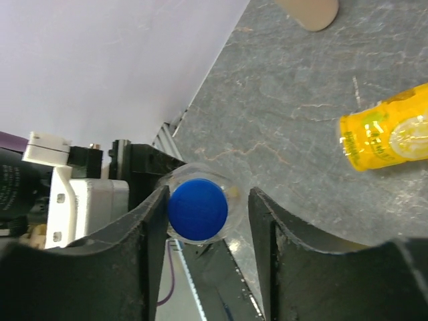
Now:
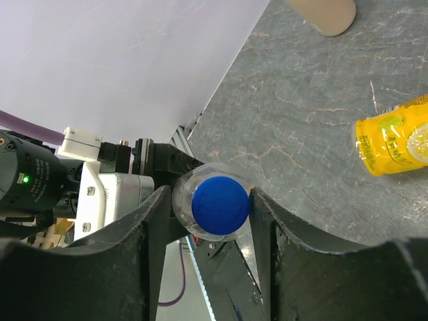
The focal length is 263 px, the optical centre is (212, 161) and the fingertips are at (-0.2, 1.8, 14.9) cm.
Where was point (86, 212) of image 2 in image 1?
[56, 221]
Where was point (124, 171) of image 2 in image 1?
[95, 176]
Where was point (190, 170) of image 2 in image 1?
[170, 170]
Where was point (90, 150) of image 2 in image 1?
[58, 156]
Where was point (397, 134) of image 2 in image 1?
[380, 130]
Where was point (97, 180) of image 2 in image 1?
[68, 186]
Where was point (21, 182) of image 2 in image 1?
out of view
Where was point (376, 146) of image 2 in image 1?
[360, 141]
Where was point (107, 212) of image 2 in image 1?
[78, 220]
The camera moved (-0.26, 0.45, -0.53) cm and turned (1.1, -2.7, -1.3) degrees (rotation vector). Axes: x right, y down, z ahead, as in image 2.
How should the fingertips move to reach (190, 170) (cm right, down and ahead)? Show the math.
In image 1: (170, 170)
Lens distortion: small
With the camera's turn undone = (170, 170) rotated by (-1.1, 2.7, 1.3) degrees = (182, 174)
Disparity in x = 182 - 190 = -8 px, too small to triangulate
Depth ≈ 22.7 cm
Right of the camera = (x - centre x) * depth / focal length = (190 - 212) * 22.7 / 263 = -1.9 cm
Down from the camera = (y - centre y) * depth / focal length = (170 - 161) * 22.7 / 263 = 0.8 cm
From the fingertips = (right, down, depth) - fingertips = (-1.9, 0.8, 22.7) - (-0.2, 1.8, 14.9) = (-1.7, -1.0, 7.8) cm
Between the fingers? no
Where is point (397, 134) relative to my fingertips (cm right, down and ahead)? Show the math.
In image 1: (380, 130)
Lens distortion: small
With the camera's turn undone = (380, 130) rotated by (-1.1, 2.7, 1.3) degrees = (398, 138)
Disparity in y = 138 - 134 = 4 px, too small to triangulate
Depth ≈ 25.1 cm
Right of the camera ≈ 17.9 cm
Down from the camera ≈ -2.6 cm
From the fingertips = (right, down, depth) - fingertips = (17.9, -2.6, 25.1) - (-0.2, 1.8, 14.9) = (18.1, -4.4, 10.2) cm
Between the fingers? no
